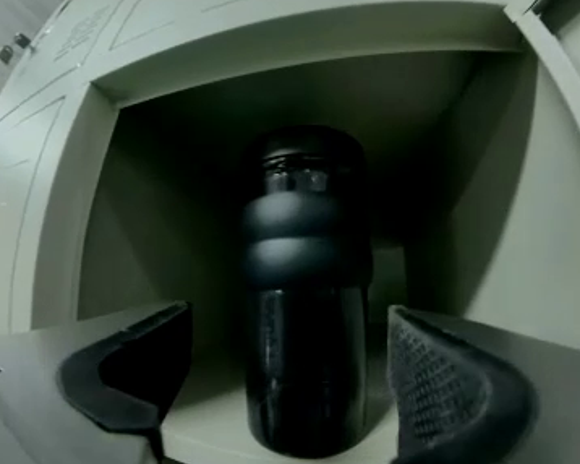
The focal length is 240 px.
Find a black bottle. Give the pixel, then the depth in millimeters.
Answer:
[303,289], 134 millimeters

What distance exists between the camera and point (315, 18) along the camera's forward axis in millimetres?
89

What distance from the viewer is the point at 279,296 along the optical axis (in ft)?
0.456

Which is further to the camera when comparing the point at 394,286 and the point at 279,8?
the point at 394,286

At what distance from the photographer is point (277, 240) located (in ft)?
0.446

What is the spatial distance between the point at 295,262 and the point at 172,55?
13.3 centimetres

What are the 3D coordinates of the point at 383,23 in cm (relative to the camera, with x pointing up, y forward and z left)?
(9.8, 8.8, -4.7)

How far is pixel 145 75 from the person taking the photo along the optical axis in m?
0.113

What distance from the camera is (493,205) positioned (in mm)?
159

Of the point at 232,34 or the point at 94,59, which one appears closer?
the point at 232,34

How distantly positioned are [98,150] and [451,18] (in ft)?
0.701

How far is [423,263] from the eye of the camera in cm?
34.7

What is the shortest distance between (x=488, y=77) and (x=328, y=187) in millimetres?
147

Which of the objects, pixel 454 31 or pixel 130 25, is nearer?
pixel 454 31

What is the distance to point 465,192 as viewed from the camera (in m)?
0.201

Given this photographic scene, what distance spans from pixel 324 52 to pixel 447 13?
6.8cm

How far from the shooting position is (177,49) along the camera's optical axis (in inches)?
4.02

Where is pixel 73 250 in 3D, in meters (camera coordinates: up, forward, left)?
(-0.016, 0.110, 0.118)
